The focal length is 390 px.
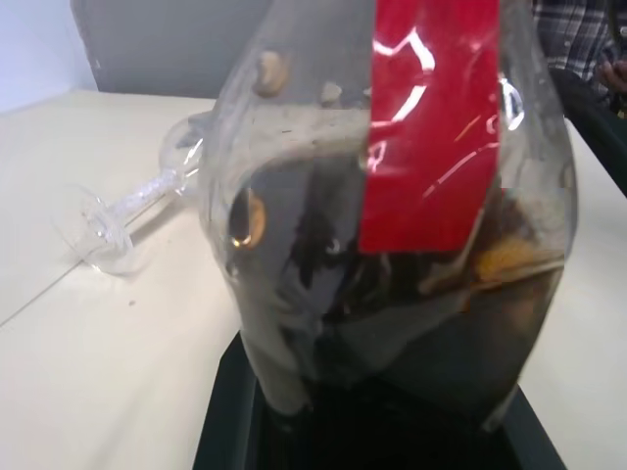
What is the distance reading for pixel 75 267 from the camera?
28.1 centimetres

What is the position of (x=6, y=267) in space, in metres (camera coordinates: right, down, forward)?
(-0.230, 0.026, 0.284)

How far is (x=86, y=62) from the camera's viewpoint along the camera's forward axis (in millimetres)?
816

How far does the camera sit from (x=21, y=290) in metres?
0.26

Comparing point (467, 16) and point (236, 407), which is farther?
point (467, 16)

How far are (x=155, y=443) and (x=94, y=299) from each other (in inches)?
4.72

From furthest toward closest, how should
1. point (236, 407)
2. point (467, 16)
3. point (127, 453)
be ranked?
1. point (127, 453)
2. point (467, 16)
3. point (236, 407)

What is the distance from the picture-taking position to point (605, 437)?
167mm

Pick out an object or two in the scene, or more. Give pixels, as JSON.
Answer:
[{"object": "bottle", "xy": [392, 246]}, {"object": "wine glass", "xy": [128, 211]}]

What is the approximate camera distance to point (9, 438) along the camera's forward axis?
17.9 centimetres

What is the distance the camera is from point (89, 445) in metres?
0.17

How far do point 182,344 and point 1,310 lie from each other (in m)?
0.13

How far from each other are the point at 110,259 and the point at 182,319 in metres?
0.09

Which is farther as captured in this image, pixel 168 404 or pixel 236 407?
pixel 168 404

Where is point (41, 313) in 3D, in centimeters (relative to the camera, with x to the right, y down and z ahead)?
(-17.5, 5.2, 24.5)

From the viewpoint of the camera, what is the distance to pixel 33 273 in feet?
0.91

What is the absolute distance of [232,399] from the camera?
6.6 centimetres

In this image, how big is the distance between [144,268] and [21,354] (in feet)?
0.28
